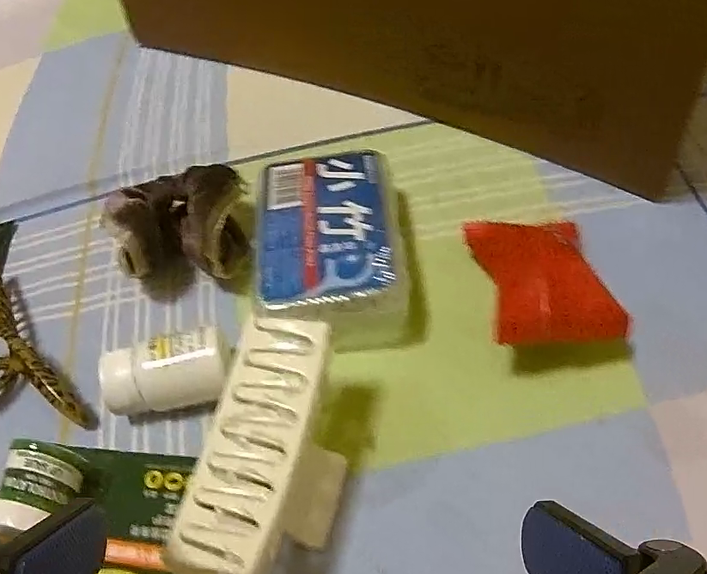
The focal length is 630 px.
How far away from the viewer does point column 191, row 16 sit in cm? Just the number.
36.1
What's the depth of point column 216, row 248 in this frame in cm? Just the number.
25.8
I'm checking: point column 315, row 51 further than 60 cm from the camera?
no
